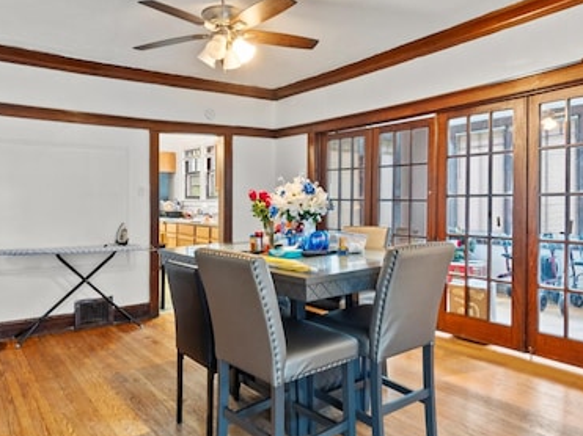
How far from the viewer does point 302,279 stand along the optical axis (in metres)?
1.92

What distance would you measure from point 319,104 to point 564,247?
2.75m

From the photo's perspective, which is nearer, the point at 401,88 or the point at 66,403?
the point at 66,403

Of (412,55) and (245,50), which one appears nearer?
(245,50)

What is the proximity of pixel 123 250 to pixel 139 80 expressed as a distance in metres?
1.71

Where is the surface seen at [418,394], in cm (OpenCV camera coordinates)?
(59, 83, 227)

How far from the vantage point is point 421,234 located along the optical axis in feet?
14.1

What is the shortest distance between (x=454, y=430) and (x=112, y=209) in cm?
350

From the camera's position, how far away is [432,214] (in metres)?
4.12

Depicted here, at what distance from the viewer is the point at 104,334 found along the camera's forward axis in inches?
165

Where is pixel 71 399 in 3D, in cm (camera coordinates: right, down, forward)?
(-134, 110, 280)

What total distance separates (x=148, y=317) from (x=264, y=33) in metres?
3.09

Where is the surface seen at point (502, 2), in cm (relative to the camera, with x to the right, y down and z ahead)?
(139, -144, 323)

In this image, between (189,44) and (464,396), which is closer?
(464,396)

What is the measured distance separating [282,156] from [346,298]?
2942 mm

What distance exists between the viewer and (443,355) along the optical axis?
366cm

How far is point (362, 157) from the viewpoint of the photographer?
4.84 meters

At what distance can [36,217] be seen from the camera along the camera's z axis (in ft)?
13.6

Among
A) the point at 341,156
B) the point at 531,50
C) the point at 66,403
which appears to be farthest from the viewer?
the point at 341,156

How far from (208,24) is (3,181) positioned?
2.43m

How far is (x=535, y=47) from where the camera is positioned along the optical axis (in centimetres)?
333

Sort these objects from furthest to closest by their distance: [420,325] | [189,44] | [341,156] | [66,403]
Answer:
[341,156], [189,44], [66,403], [420,325]

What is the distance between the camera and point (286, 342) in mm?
2042
